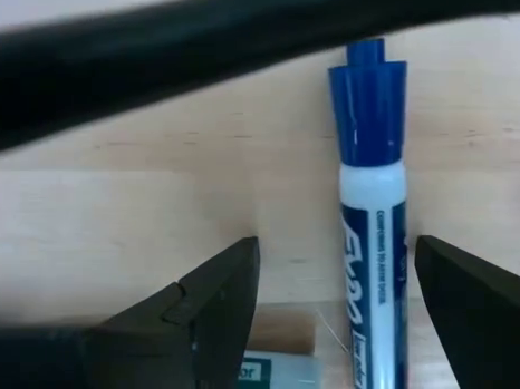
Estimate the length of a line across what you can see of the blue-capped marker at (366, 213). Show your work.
Physical span ≈ 1.6 cm
Opposite edges: (342, 213), (405, 213)
Span in pixels = 405 - 342 = 63 px
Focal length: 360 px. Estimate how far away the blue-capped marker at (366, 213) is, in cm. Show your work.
Distance from the camera = focal length * physical span / span in pixels = 360 * 1.6 / 63 = 9.1 cm
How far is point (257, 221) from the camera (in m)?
0.101
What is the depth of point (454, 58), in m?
0.091
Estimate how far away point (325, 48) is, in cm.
8.7
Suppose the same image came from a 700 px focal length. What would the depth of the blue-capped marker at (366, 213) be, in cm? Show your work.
Distance from the camera = focal length * physical span / span in pixels = 700 * 1.6 / 63 = 17.8 cm
